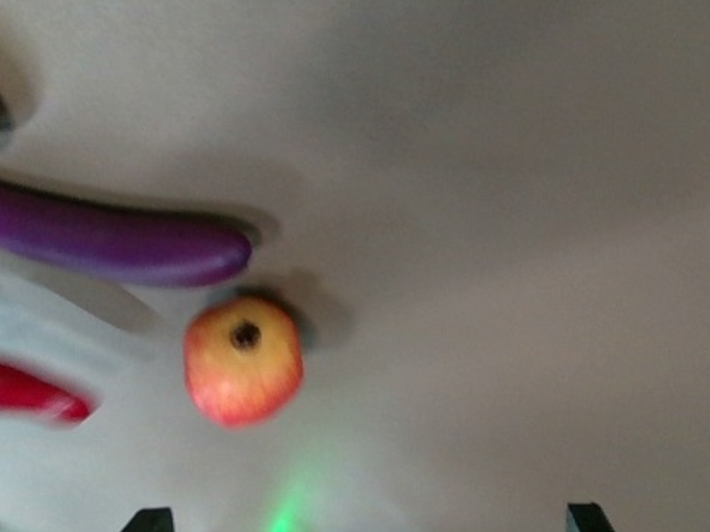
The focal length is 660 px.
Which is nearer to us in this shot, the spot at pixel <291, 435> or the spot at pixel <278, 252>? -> spot at pixel <278, 252>
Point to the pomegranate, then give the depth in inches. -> <243, 360>, 15.1 in
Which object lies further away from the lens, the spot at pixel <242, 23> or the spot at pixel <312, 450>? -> spot at pixel <312, 450>
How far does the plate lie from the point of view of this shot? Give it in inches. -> Not visible.
